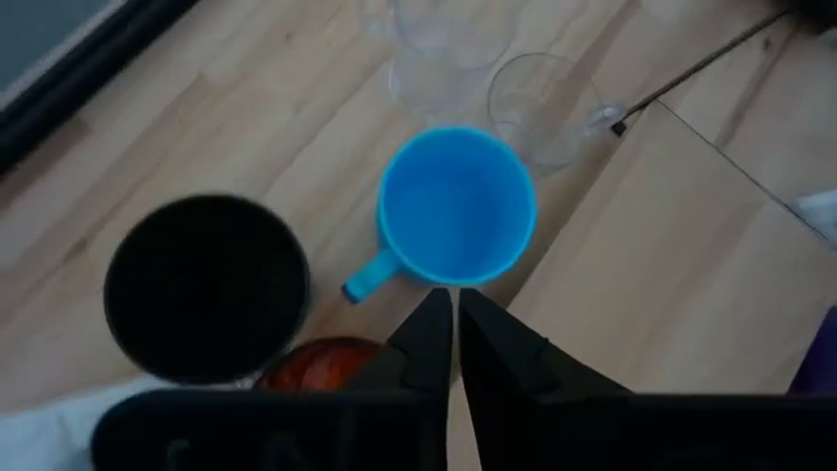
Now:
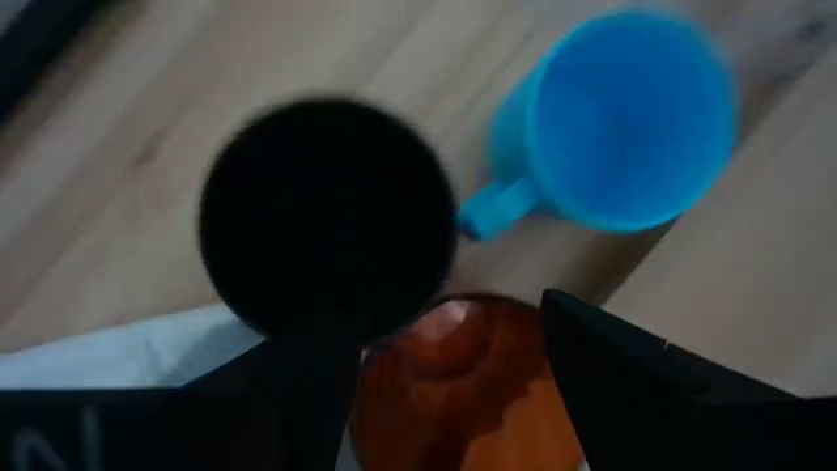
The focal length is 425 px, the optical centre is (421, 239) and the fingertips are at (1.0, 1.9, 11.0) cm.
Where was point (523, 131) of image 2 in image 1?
[378, 217]
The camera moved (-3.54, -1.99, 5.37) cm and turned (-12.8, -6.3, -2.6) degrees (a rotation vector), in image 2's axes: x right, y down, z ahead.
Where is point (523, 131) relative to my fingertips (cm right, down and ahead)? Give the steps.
Same point in image 1: (378, 217)
Lens distortion: small
With the camera's turn undone = (378, 217) rotated by (12.8, 6.3, 2.6) degrees = (428, 118)
Disparity in x = 428 - 523 = -95 px
Pixels from centre = 428 - 421 = 7 px
Depth = (focal length × move right - pixels from centre × move ahead) / disparity = (425 × (-3.54) - 7 × 5.37) / (-95) = (-1504.5 - 37.59) / (-95) = -1542.09 / (-95) = 16.2 cm
Right of the camera = (x - centre x) × depth / focal length = (523 - 421) × 16.2 / 425 = 3.9 cm
Down from the camera = (y - centre y) × depth / focal length = (131 - 239) × 16.2 / 425 = -4.1 cm
From the fingertips = (right, down, depth) - fingertips = (3.9, -4.1, 16.2) - (1.0, 1.9, 11.0) = (2.9, -6.0, 5.2) cm
Between the fingers? no
